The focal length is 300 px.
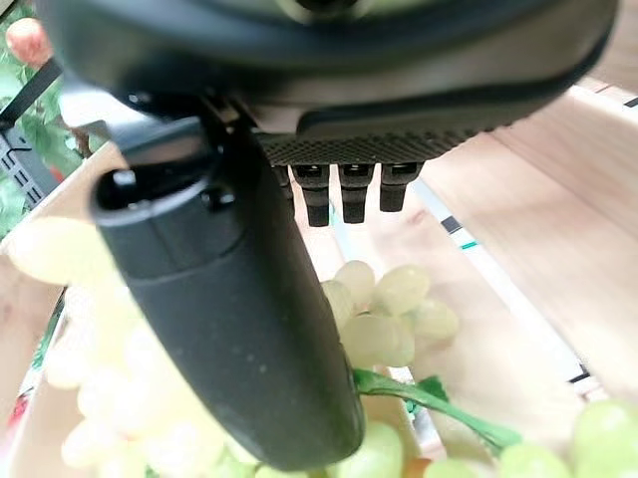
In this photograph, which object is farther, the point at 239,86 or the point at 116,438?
the point at 116,438

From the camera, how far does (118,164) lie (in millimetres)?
225

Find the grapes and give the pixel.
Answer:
(384, 319)

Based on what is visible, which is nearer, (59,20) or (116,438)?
(59,20)

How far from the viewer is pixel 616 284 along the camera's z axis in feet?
0.390

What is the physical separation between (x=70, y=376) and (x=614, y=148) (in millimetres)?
236

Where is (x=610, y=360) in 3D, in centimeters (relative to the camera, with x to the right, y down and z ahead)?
(11.6, 4.5, 11.6)

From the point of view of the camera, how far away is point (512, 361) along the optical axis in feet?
0.439

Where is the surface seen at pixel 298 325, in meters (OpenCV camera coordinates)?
(-0.004, 0.018, 0.069)

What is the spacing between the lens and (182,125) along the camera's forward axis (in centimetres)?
5.0

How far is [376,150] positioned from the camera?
0.077 meters

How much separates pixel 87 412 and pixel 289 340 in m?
0.120

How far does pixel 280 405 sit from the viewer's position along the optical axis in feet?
0.239

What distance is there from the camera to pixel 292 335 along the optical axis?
0.068 m

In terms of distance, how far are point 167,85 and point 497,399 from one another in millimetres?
161

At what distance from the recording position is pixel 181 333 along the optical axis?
6.1 cm

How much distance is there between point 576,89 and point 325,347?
0.465 ft

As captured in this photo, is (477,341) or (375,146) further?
(477,341)
